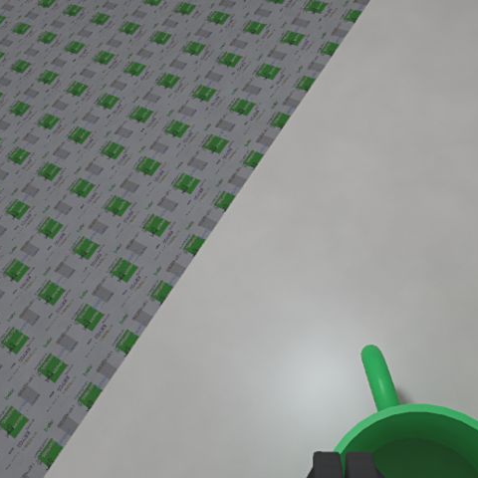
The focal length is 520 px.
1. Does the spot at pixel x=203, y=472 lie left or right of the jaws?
Left
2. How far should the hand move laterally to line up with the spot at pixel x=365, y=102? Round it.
5cm to the right
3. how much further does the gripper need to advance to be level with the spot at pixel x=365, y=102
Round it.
Approximately 32cm
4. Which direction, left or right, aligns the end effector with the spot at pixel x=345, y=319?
Right
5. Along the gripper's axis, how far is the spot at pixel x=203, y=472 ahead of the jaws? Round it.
Approximately 18cm
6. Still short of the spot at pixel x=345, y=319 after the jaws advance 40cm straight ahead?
No
